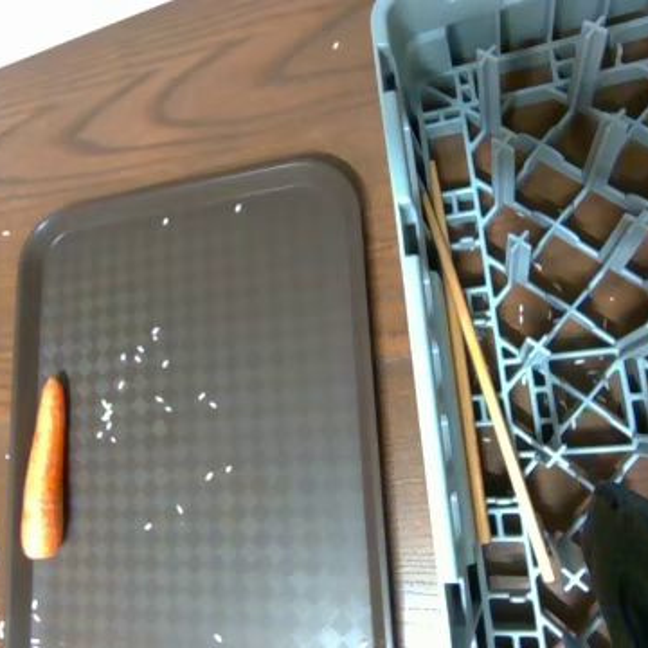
Along the direction of approach, how far does the black tray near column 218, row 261 lie ahead of the tips (centimeters)?
Answer:
35.5 centimetres
Along the approach axis only, how far from the fingertips to the carrot (centimeters)?
Answer:
27.4 centimetres
sideways offset the carrot vs gripper
Use centimeters.
Answer:
Left: 18.8 centimetres
Right or left: which way to slide the gripper toward the black tray?
Answer:
Left
